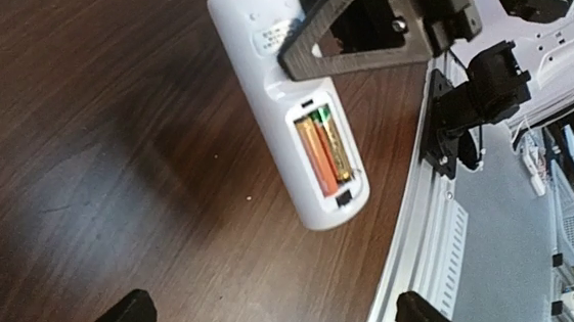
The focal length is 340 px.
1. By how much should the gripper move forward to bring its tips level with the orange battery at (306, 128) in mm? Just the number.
94
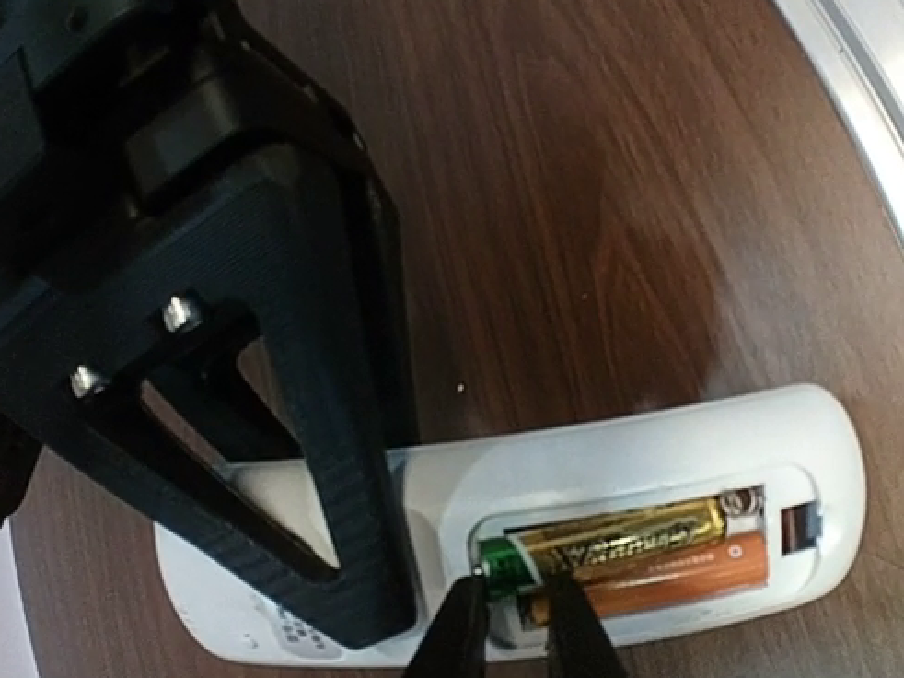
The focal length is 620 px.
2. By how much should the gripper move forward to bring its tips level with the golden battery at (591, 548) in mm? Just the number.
7
